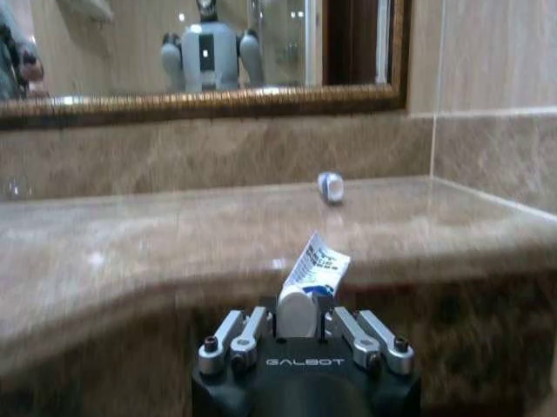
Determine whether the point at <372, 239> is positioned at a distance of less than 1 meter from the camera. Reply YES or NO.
YES.
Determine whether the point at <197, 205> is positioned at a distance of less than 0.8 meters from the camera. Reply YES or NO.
YES.
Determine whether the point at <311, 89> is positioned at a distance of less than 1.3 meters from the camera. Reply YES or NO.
YES.
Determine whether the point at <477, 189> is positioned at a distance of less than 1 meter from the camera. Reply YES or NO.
YES.
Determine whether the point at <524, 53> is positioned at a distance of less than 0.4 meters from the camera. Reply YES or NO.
NO.
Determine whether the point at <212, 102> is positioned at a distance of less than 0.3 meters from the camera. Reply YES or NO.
NO.
